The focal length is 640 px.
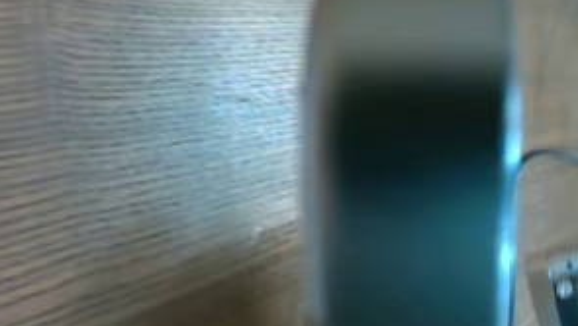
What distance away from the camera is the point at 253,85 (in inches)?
9.12

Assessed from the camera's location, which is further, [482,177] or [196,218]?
[196,218]

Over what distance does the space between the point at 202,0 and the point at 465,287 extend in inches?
7.05

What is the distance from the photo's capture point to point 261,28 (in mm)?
233

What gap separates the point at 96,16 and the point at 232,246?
0.287ft

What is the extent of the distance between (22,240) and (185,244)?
0.164ft

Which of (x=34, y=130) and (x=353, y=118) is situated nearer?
(x=353, y=118)

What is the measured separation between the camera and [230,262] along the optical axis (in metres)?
0.230

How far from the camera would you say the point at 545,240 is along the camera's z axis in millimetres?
445

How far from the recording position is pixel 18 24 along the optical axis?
17.5 cm

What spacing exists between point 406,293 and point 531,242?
40.8 centimetres

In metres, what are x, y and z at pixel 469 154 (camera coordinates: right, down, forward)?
(0.014, -0.001, 0.048)

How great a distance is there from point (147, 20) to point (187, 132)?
0.037 meters

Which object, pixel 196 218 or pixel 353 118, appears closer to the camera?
pixel 353 118

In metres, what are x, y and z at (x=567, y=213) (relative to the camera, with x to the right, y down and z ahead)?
(0.219, 0.041, 0.474)

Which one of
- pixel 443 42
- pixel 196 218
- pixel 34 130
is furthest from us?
pixel 196 218

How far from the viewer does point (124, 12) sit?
0.195 meters

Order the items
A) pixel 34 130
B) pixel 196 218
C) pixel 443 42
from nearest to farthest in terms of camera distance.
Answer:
pixel 443 42
pixel 34 130
pixel 196 218

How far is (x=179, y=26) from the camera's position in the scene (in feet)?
0.684

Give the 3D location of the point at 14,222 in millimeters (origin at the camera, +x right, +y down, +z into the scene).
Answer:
(-67, 15, 179)

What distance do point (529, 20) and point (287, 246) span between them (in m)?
0.255

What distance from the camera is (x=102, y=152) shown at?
7.64 inches

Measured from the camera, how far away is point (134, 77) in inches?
7.83
